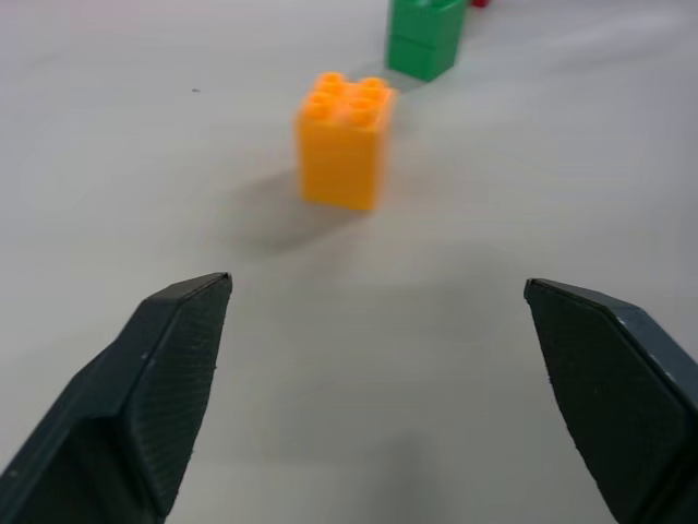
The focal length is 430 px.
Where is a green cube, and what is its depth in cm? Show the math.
Location: (430, 22)
Edges: (389, 23), (462, 23)
Span in pixels = 462 − 389 = 73 px
Physical span ≈ 4.1 cm
Depth = focal length × physical span / span in pixels = 430 × 4.1 / 73 = 24.2 cm
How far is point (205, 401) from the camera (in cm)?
8.2
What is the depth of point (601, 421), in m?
0.07
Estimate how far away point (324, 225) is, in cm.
16.9
